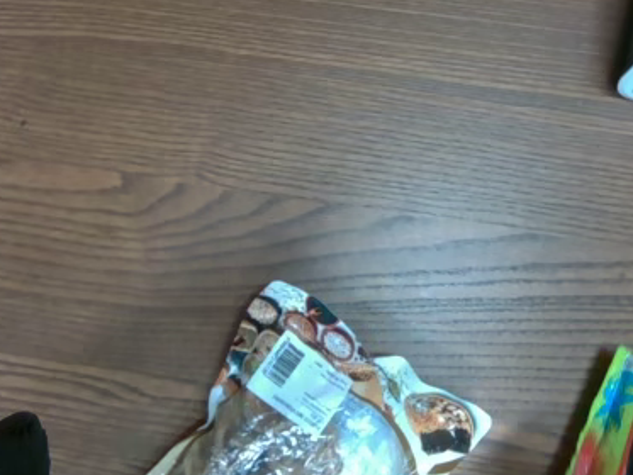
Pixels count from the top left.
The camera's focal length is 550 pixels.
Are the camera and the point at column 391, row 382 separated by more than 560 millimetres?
no
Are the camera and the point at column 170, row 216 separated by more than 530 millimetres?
no
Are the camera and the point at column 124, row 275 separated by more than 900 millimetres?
no
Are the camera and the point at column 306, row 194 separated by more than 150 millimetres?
yes
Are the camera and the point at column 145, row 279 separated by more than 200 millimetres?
yes
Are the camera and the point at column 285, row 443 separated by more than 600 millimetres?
no
